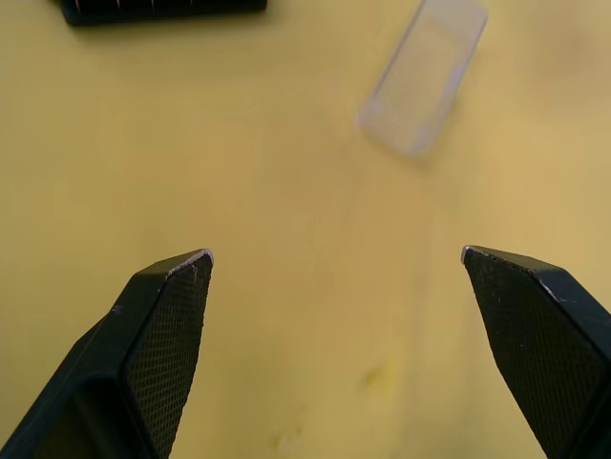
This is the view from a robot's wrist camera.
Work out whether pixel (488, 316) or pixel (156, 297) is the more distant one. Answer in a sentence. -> My answer is pixel (488, 316).
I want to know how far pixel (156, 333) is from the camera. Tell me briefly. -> 65 mm, roughly.
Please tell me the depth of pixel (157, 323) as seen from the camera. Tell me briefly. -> 66 mm or so.
